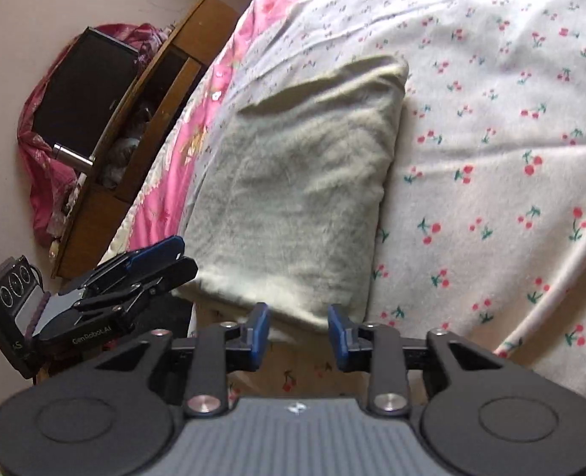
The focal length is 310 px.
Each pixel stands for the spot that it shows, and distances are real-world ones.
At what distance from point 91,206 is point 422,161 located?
1.141 m

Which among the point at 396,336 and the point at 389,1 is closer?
the point at 396,336

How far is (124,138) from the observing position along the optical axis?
1056mm

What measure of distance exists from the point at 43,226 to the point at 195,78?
3.040 feet

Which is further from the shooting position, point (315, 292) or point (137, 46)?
point (137, 46)

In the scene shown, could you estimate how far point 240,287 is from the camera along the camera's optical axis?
0.782 feet

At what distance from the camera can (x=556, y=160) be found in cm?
12.7

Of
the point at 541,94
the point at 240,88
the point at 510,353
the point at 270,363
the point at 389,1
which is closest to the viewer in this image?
the point at 510,353

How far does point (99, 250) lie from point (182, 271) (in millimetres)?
1026

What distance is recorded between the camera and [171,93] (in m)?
1.077

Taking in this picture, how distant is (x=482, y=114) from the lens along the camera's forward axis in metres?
0.175

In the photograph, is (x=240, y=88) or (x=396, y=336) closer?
(x=396, y=336)

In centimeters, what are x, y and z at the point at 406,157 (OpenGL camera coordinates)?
(7.9, 5.6, -20.5)

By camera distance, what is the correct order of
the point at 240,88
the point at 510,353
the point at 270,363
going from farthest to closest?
the point at 240,88
the point at 270,363
the point at 510,353

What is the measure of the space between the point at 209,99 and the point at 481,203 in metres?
0.577

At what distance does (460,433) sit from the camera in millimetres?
42

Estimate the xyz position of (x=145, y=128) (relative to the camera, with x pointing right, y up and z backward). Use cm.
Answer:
(-58.4, 43.3, -110.1)

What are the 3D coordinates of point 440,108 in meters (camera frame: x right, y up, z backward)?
(0.109, 0.096, -0.201)

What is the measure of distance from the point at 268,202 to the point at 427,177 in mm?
130

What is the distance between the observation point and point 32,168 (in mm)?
1058

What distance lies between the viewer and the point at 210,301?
259 mm

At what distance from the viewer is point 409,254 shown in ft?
0.590

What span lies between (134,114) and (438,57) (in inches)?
47.87
